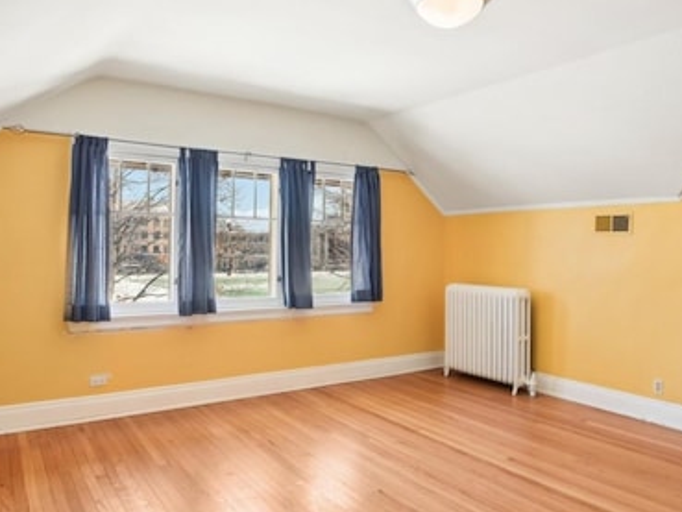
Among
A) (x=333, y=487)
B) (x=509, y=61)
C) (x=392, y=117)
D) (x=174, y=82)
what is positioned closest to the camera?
(x=333, y=487)

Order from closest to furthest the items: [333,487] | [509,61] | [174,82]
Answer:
[333,487] < [509,61] < [174,82]

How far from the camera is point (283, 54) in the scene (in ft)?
11.2

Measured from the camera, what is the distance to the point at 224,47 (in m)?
3.30

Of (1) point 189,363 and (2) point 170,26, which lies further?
(1) point 189,363

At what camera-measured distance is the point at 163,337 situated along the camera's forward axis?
4.22 metres

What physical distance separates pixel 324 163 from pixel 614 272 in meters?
2.72

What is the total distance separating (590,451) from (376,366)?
2342 mm

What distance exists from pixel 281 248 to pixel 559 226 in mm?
2517

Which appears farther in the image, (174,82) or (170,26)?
(174,82)

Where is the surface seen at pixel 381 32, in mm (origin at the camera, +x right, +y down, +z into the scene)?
(238, -1291, 3035)

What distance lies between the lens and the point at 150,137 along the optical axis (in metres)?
4.12

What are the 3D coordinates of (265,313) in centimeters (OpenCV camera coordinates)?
(-67, 51, 470)

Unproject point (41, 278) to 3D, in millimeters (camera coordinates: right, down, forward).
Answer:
(-2110, 155, 3782)

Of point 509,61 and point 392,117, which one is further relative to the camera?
point 392,117

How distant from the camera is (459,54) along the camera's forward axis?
3.34 metres

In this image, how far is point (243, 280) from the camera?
4705 millimetres

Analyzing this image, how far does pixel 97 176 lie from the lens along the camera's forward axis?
385 centimetres

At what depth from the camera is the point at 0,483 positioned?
291 centimetres

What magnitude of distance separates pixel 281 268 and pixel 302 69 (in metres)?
1.81

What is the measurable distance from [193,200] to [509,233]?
2994 mm

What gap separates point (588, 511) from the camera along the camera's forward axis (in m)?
2.62

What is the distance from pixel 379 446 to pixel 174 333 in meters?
1.89
